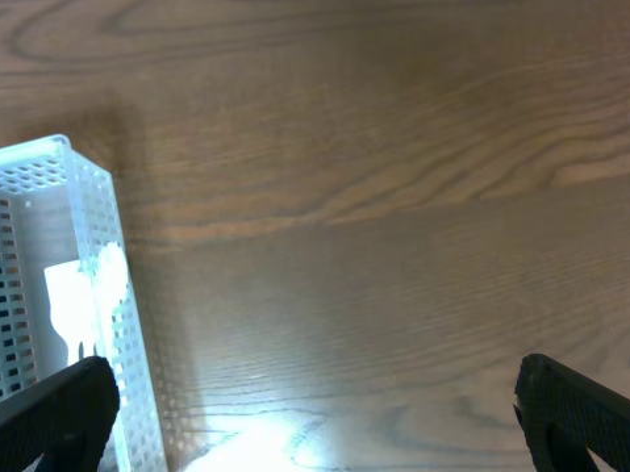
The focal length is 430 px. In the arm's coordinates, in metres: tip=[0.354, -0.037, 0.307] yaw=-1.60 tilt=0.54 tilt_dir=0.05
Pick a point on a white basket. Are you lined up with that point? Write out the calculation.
White basket: pixel (24, 209)
Spot straight below the gripper: (324, 307)
Gap right in the picture ≈ -0.304 m
Gap up in the picture ≈ 0.093 m
Picture right, in the arm's axes = (cos(yaw), sin(yaw)) = (cos(-1.60), sin(-1.60)) = (-0.029, -1.000)
Picture up, in the arm's axes = (-sin(yaw), cos(yaw)) = (1.000, -0.029)
Move = gap right * picture right + gap up * picture up = -0.304 * (-0.029, -1.000) + 0.093 * (1.000, -0.029) = (0.102, 0.301) m
New position = tip + move = (0.354, -0.037) + (0.102, 0.301) = (0.456, 0.264) m
Distance to move = sqrt(0.102^2 + 0.301^2) = 0.318 m
Lined up (within 0.02 m)? 0.318 >= 0.02, so no
